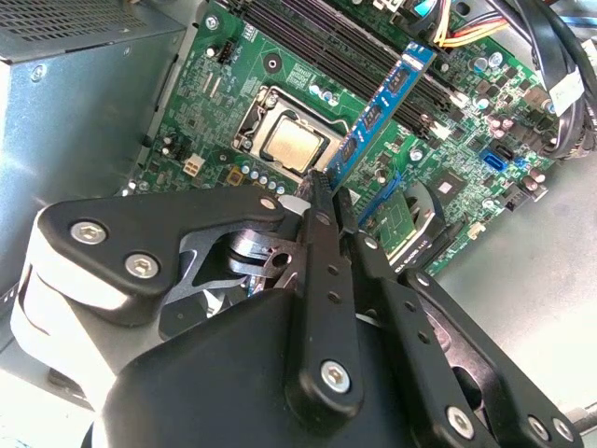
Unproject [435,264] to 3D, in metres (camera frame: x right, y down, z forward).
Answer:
(0.112, 0.035, 0.300)

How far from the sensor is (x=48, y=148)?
153 mm

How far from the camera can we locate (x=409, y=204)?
0.232 meters

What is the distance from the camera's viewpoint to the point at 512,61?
21.9cm

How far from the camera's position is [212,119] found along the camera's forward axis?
257mm

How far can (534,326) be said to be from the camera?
0.207 meters

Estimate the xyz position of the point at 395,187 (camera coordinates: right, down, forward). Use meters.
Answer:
(0.067, -0.023, 0.253)

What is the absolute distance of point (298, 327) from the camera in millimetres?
77

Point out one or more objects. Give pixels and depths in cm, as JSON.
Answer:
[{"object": "motherboard", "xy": [201, 121], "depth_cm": 25.9}, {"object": "processor socket", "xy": [292, 143], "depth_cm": 25.4}]

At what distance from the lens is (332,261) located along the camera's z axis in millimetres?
101

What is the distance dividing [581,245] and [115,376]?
0.785 ft

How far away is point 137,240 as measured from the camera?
79 mm

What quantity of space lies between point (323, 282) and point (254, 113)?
0.186m

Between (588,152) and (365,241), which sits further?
(588,152)

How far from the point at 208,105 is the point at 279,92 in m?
0.051

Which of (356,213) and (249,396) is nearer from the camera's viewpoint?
(249,396)

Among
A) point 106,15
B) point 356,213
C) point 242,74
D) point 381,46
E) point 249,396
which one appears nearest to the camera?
point 249,396

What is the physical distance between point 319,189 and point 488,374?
8.9 centimetres
